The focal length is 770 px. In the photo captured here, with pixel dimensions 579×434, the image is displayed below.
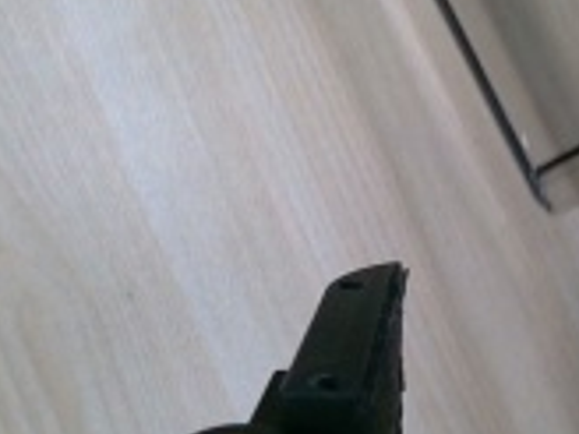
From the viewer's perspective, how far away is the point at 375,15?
17.9 centimetres

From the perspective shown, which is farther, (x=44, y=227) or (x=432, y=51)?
(x=44, y=227)

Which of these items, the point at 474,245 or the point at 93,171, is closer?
the point at 474,245

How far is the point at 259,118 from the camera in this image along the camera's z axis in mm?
184

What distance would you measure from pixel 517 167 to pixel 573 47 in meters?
0.03

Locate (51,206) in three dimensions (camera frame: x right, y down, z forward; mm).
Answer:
(-54, -2, 195)

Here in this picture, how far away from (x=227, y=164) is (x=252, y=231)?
0.02 meters

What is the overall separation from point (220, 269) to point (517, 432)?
0.256 ft

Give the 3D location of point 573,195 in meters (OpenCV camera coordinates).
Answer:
(0.064, -0.005, 0.166)

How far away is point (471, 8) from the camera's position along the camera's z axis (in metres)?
0.17

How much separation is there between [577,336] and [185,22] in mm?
116

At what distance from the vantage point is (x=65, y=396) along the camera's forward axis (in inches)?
7.58

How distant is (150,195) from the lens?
0.19 metres

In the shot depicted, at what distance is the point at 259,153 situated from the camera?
184mm

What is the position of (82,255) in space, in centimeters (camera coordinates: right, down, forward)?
(-4.7, 1.0, 19.3)

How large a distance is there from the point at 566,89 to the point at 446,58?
2.8cm

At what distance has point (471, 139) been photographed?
0.17 m

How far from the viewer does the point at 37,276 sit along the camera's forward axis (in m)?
0.20

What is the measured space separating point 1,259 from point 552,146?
132 millimetres

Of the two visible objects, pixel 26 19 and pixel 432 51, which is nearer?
pixel 432 51

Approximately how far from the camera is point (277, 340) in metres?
0.18
